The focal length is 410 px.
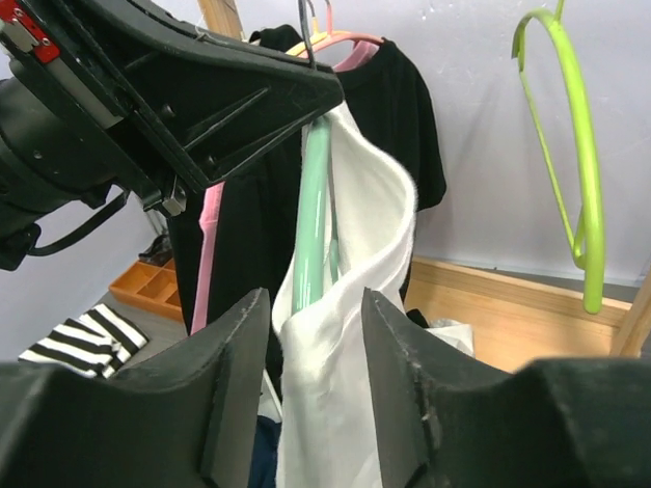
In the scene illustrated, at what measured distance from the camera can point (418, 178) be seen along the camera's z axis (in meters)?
0.63

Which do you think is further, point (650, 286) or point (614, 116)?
point (614, 116)

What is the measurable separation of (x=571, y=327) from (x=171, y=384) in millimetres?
758

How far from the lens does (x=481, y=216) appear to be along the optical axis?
0.78 meters

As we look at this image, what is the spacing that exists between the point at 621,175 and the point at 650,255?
177 millimetres

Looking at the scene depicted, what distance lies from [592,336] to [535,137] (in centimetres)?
33.4

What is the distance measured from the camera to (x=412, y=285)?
804 mm

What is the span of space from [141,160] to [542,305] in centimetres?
71.2

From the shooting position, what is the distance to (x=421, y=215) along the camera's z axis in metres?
0.83

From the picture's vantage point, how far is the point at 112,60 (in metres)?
0.15

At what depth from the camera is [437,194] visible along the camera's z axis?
0.69 meters

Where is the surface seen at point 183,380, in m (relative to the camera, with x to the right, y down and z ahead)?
(-0.023, 0.022, 0.066)

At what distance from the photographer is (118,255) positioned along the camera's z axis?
103.1cm

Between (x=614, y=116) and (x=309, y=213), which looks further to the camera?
(x=614, y=116)

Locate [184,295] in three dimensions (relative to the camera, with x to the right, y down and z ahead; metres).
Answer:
(-0.152, 0.056, 0.437)

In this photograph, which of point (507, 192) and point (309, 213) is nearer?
point (309, 213)

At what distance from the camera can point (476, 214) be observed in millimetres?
786
